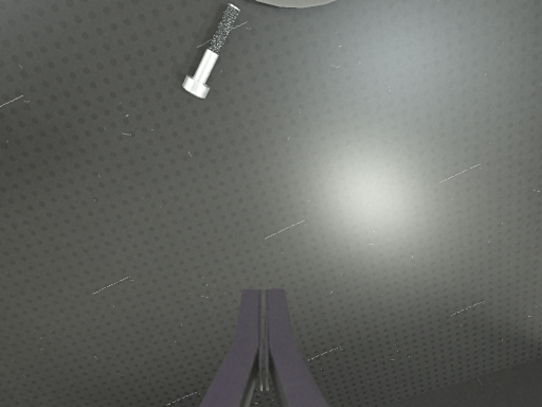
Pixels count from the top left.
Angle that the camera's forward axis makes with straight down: 25 degrees
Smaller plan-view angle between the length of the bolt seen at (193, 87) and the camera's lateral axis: 60 degrees
